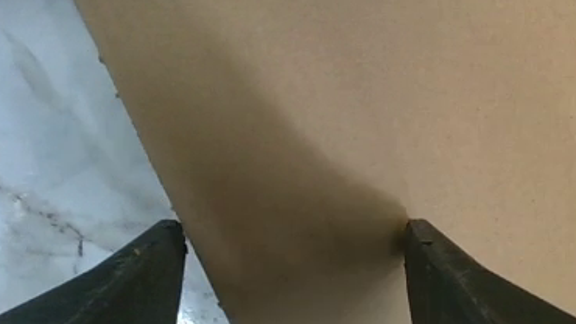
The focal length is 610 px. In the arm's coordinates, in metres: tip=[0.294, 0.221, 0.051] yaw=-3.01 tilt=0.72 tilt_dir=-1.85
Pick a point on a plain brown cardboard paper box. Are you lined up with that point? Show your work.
Plain brown cardboard paper box: at (460, 41)
Where the gripper would land if it went straight down: (292, 233)
Gap right in the picture: about 0.042 m
Gap up in the picture: about 0.045 m
Picture right, in the arm's axes = (cos(yaw), sin(yaw)) = (cos(-3.01), sin(-3.01)) = (-0.991, -0.131)
Picture up, in the arm's axes = (-sin(yaw), cos(yaw)) = (0.131, -0.991)
Move = gap right * picture right + gap up * picture up = 0.042 * (-0.991, -0.131) + 0.045 * (0.131, -0.991) = (-0.036, -0.050) m
New position = tip + move = (0.294, 0.221) + (-0.036, -0.050) = (0.258, 0.171) m
Distance to move = sqrt((-0.036)^2 + (-0.050)^2) = 0.062 m
Lined up (within 0.02 m)? 0.062 >= 0.02, so no
